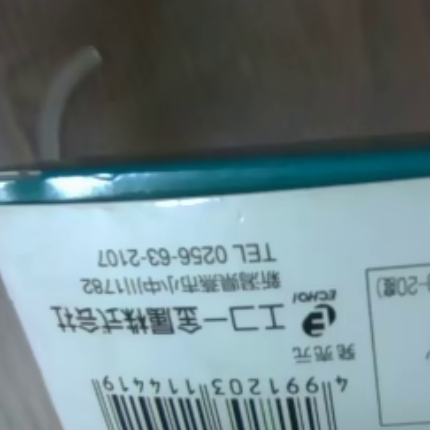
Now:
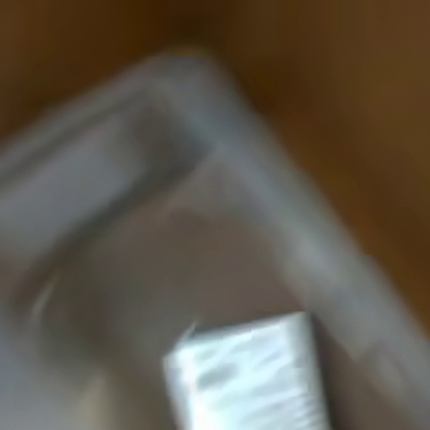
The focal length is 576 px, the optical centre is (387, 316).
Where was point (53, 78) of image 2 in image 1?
out of view
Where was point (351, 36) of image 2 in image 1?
out of view
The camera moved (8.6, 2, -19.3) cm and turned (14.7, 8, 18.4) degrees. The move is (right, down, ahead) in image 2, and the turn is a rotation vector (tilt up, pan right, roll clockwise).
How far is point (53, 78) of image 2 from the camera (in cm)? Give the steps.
Same point in image 1: out of view, so can't triangulate
Estimated depth ≈ 37.2 cm
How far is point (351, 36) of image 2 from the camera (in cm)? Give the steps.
Same point in image 1: out of view, so can't triangulate
Estimated depth ≈ 39.8 cm
